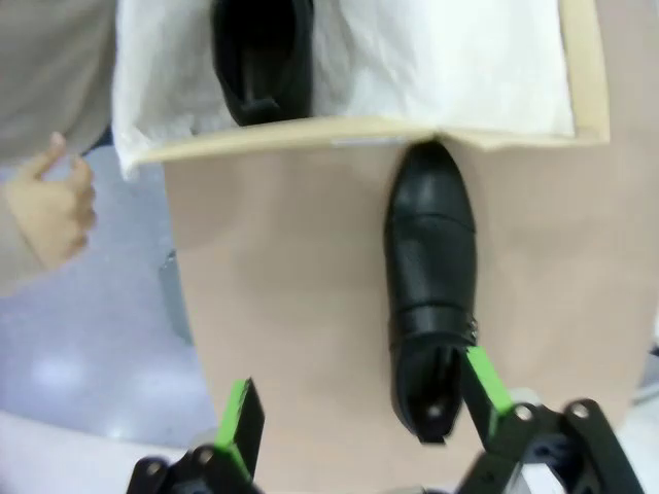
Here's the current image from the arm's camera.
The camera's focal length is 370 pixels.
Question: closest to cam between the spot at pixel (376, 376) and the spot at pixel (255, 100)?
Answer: The spot at pixel (255, 100)

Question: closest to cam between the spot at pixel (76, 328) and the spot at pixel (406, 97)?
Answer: The spot at pixel (406, 97)

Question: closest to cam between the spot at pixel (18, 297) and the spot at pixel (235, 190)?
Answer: The spot at pixel (235, 190)

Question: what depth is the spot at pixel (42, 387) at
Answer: 59.0 inches

